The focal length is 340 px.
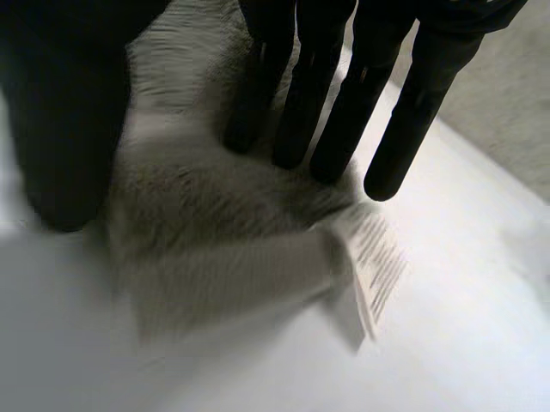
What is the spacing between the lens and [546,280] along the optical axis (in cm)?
26.1

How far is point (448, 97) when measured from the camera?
563 millimetres

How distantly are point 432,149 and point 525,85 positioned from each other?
10.65 inches

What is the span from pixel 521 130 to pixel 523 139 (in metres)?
0.016

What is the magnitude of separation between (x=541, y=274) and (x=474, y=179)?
0.137m

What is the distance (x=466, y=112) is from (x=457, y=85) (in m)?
0.047

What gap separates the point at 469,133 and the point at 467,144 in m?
0.028

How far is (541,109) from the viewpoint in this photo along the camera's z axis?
508mm

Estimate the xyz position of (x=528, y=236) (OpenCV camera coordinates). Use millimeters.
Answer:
(251, 33, 327)

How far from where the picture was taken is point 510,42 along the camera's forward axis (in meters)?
0.500

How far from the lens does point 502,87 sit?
20.58 inches

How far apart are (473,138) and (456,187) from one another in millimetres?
316

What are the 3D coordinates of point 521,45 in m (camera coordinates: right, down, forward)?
(0.368, -0.234, 0.495)

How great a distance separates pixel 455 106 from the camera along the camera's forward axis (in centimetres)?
56.2

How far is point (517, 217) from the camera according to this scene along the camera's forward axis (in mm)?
358

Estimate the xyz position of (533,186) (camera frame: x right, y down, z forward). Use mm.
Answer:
(426, -27, 547)

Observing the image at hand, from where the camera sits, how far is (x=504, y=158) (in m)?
0.553

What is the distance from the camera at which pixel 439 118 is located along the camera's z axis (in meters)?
0.577
